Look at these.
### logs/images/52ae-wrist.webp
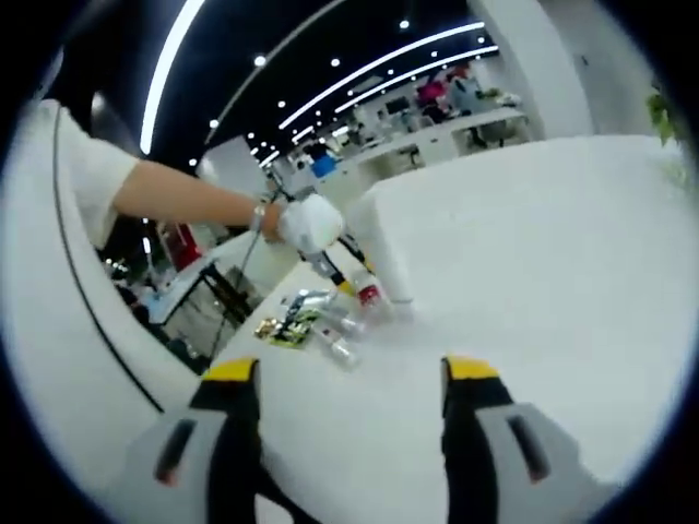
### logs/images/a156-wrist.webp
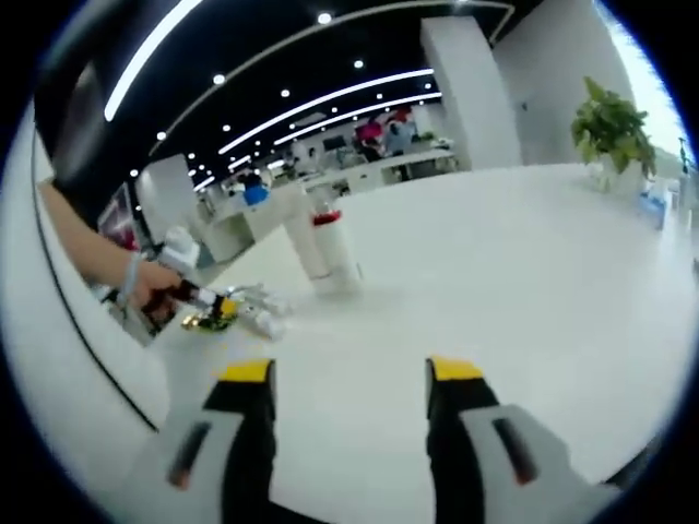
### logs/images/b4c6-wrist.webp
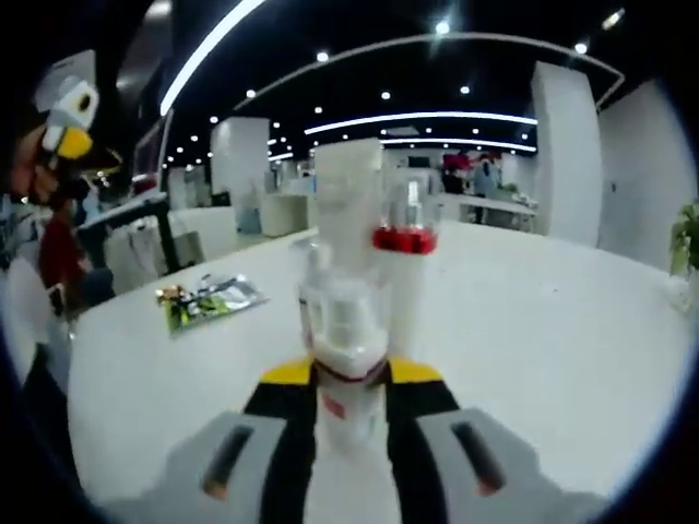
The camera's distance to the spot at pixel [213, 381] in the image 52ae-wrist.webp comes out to 0.08 metres.
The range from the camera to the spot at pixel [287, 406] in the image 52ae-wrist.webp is 0.28 metres.
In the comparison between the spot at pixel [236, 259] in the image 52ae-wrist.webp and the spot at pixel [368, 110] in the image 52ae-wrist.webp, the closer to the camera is the spot at pixel [236, 259] in the image 52ae-wrist.webp.
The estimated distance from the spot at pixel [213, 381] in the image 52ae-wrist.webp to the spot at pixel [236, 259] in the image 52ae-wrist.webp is 2.05 metres.
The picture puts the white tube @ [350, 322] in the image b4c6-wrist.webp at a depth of 0.08 metres.
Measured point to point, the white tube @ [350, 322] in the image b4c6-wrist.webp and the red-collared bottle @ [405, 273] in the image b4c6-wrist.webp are 0.06 metres apart.
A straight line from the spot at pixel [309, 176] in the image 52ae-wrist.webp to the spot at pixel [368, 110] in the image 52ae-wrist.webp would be 3.28 metres long.
